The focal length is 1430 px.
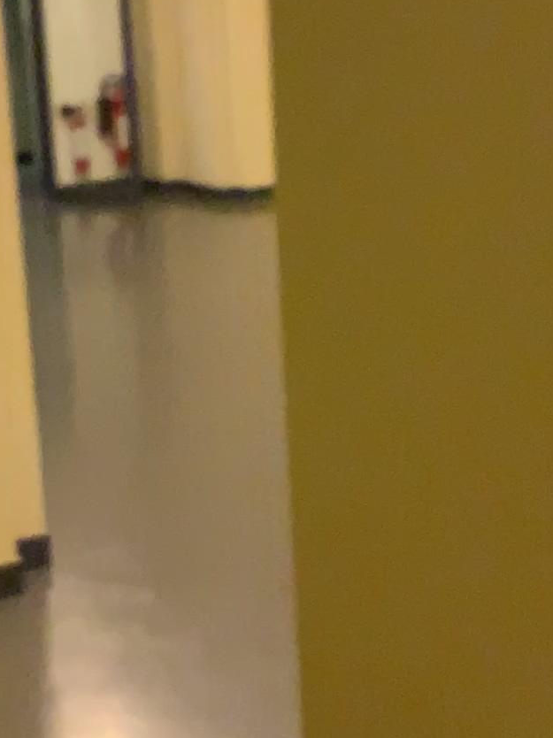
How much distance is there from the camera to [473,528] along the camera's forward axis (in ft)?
1.99

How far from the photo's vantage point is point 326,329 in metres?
0.68

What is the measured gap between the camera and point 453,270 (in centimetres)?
58

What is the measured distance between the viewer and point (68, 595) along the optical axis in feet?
11.8

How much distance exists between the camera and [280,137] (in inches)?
26.8

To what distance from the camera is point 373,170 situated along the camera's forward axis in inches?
24.6

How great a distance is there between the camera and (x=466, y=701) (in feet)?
2.07

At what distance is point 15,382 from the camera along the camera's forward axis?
3540 millimetres

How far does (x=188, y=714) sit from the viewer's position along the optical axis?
2.97 m
